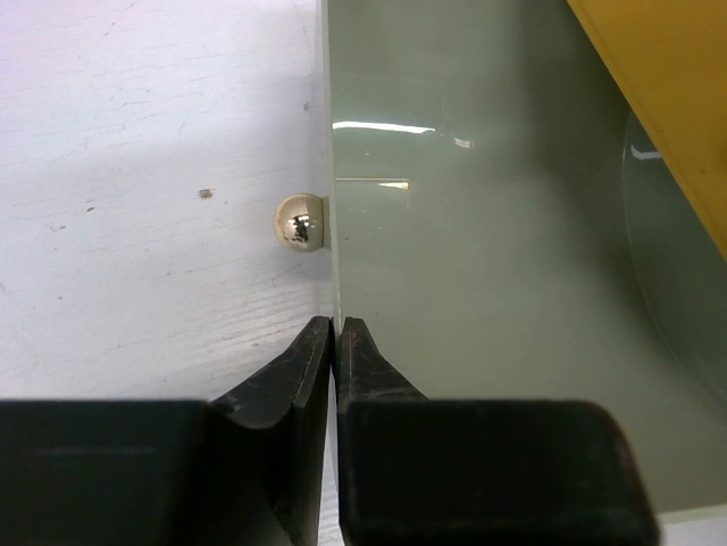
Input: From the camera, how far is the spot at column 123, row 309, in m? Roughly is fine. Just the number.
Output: 0.21
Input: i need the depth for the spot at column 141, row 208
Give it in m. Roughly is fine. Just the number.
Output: 0.22
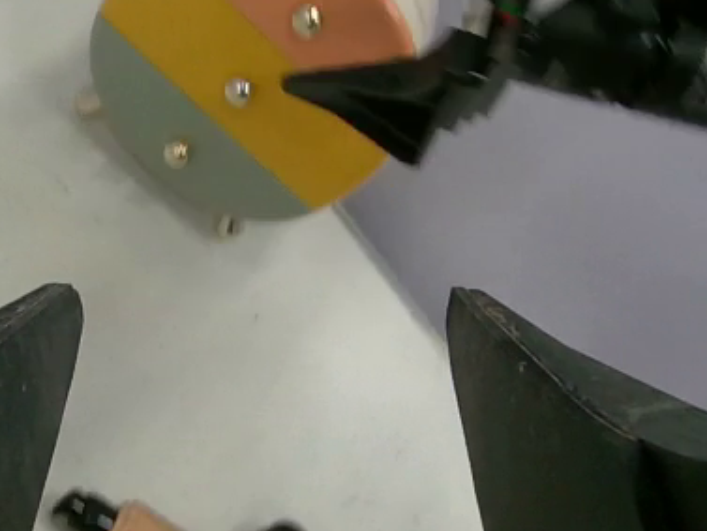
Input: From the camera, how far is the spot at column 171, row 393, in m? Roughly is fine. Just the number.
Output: 0.51
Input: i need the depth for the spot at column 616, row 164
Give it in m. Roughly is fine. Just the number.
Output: 0.70
